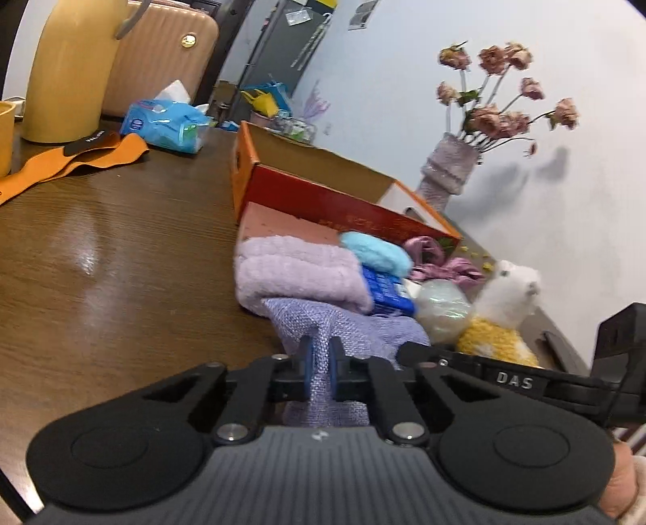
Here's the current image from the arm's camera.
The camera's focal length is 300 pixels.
(1) quick q: the point at (209,171) farther from cam than the red cardboard box at (343,202)?
Solution: yes
(2) In this photo, does the blue wipes pack at (166,121) lie less than 10 inches from the point the shot was taken from?
Solution: no
(3) What is the distance between the purple knitted cloth at (355,327) and the point at (325,15), measured point to point, in inches? Round it.
Solution: 131 inches
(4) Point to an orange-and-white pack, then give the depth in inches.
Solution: This image doesn't seem to have an orange-and-white pack in it.
(5) Of the point at (552,128) and the point at (234,242), which sits deeper in the scene?
Solution: the point at (552,128)
